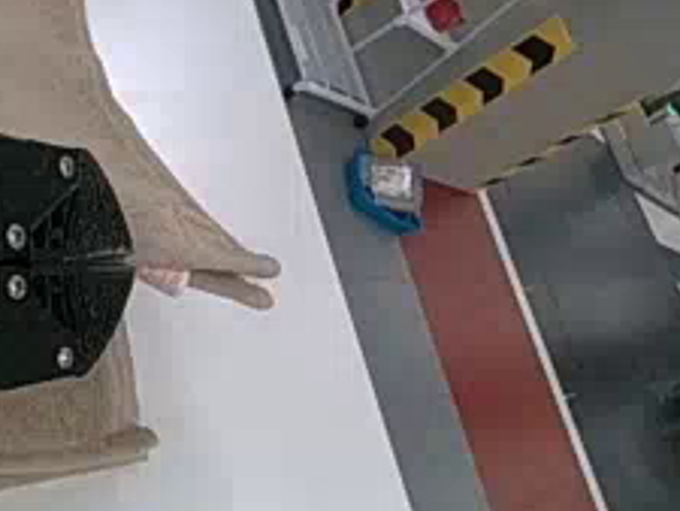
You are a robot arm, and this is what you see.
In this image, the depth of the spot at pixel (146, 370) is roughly 0.38m.
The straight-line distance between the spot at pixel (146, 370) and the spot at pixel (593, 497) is 2.80m.
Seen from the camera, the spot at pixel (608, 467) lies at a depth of 2.99m.
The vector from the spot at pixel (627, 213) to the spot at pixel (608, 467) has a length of 3.33m.
